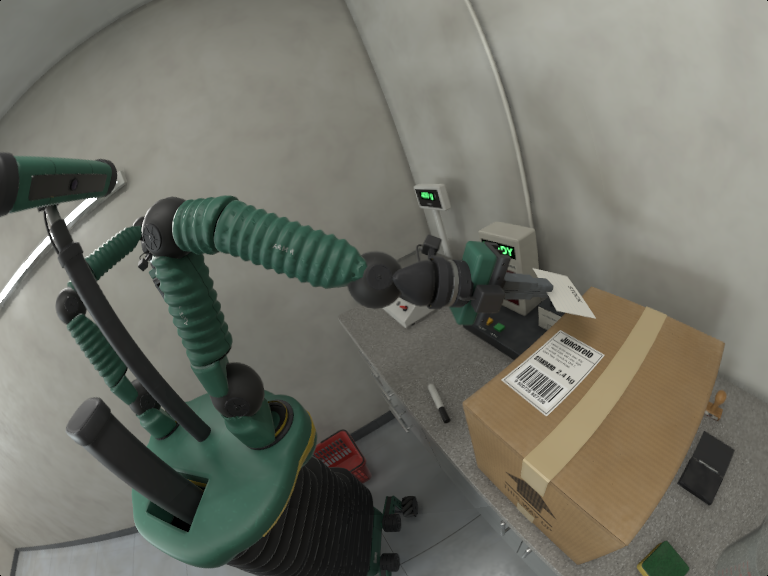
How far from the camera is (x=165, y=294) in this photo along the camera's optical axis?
34.6 cm

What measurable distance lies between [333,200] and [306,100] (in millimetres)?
464

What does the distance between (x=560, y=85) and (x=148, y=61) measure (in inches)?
58.01

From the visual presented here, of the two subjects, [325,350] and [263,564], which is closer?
[263,564]

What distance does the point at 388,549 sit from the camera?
101.4cm

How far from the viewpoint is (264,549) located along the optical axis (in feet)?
1.266

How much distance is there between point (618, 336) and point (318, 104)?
1278 mm

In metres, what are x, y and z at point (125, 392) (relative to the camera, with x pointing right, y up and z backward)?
(-0.642, -0.259, -0.480)

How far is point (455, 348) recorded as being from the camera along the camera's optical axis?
0.874 meters

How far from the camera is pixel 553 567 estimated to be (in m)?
0.271

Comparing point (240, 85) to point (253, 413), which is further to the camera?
point (240, 85)

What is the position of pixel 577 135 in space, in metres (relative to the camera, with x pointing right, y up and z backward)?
(0.473, 0.373, -0.527)

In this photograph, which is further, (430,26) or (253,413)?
(430,26)

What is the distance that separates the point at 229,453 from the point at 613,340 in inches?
29.62

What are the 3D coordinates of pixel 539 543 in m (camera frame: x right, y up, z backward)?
(0.284, -0.466, -0.324)

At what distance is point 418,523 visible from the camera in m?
1.106

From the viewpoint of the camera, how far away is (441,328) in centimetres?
98.2

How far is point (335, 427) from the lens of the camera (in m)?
1.595

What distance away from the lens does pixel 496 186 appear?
34.97 inches

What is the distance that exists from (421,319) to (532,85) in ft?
2.818

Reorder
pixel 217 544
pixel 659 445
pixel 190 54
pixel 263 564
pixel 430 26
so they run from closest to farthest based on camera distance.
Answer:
pixel 659 445, pixel 217 544, pixel 263 564, pixel 430 26, pixel 190 54

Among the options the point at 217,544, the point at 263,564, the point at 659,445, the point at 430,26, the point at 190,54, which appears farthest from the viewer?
the point at 190,54

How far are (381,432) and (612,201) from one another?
5.688ft
